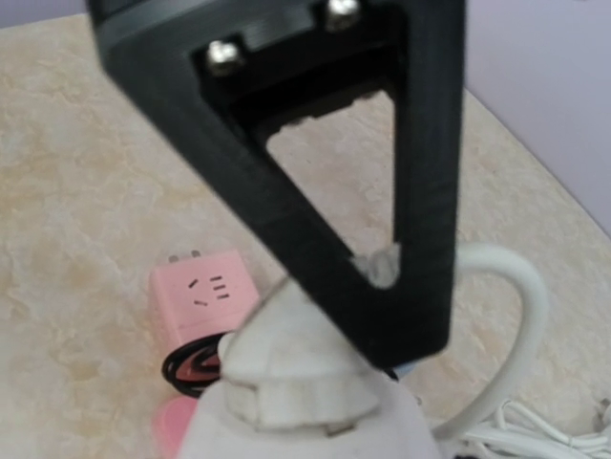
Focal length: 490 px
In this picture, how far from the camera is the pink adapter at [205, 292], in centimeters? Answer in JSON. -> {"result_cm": 28.5}
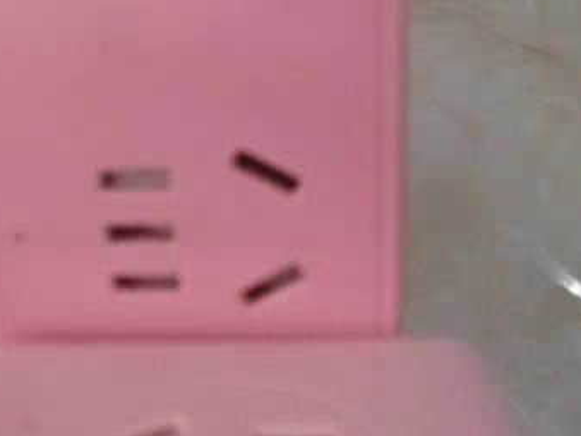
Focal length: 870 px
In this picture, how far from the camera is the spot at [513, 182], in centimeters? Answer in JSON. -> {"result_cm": 28.8}
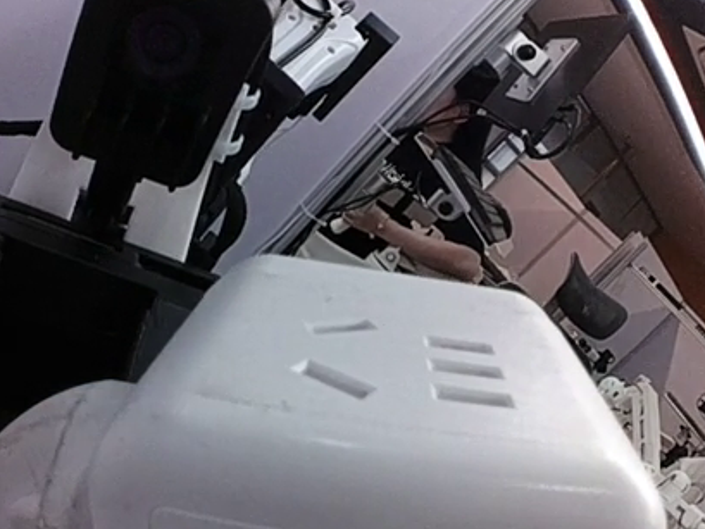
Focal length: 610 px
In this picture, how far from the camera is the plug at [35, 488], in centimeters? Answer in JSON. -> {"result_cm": 6.3}
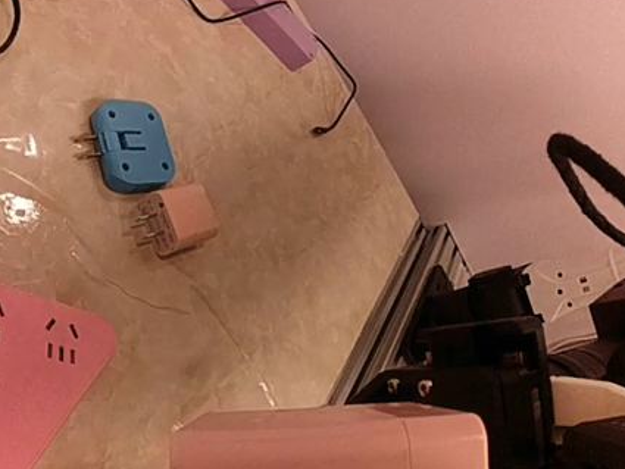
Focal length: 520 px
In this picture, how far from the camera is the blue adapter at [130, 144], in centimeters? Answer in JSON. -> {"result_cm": 33.5}
